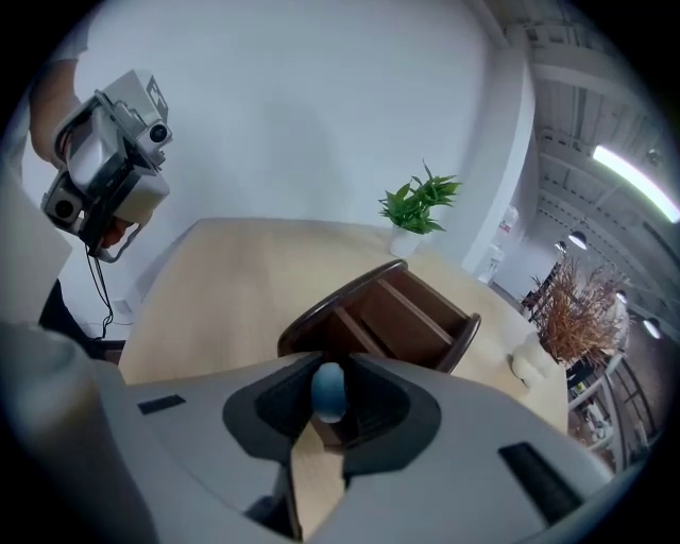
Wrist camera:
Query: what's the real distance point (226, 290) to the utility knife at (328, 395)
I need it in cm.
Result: 23.1 centimeters.
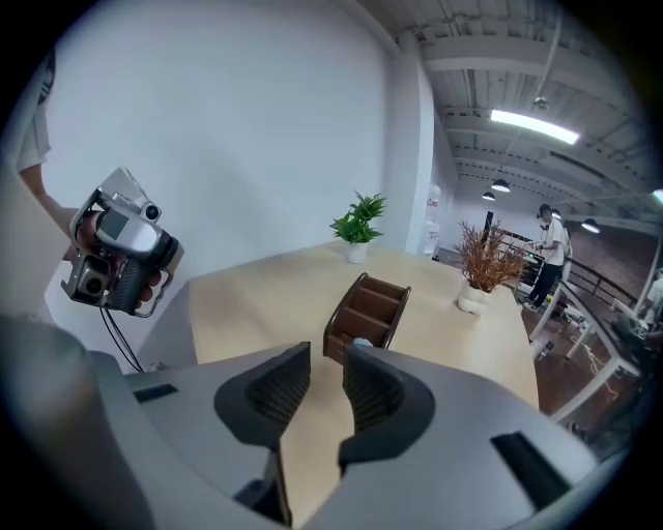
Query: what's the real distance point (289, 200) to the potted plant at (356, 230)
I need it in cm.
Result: 34.6 centimeters.
